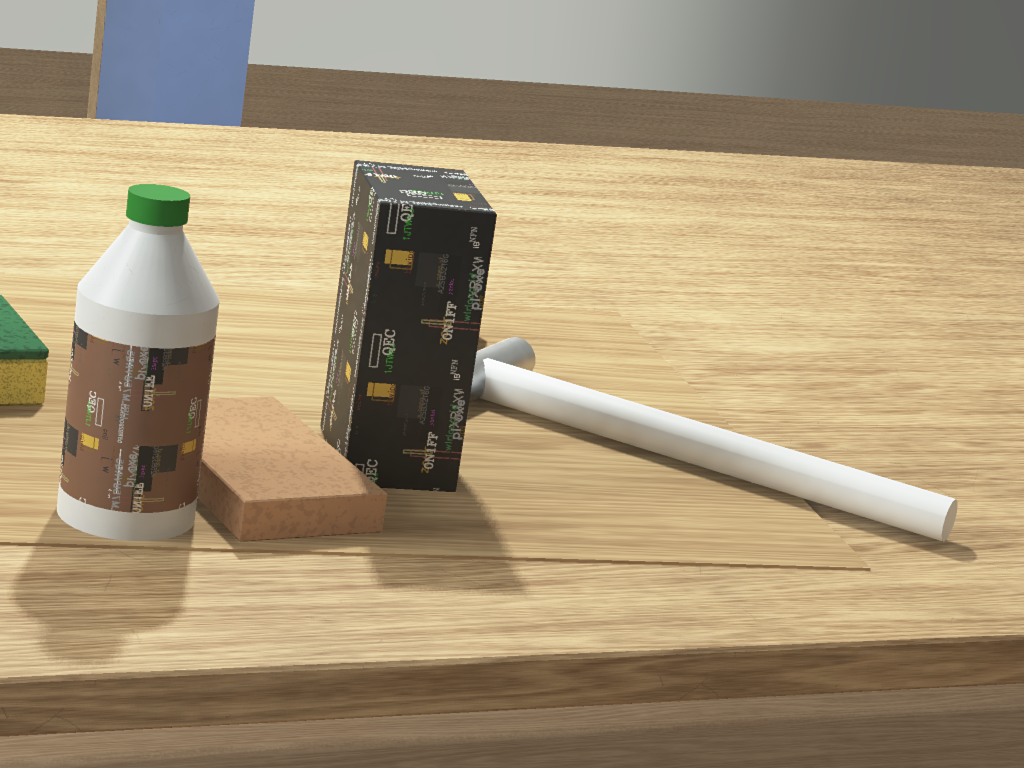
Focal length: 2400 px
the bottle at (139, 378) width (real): 0.07 m
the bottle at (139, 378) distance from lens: 1.15 m
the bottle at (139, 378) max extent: 0.17 m
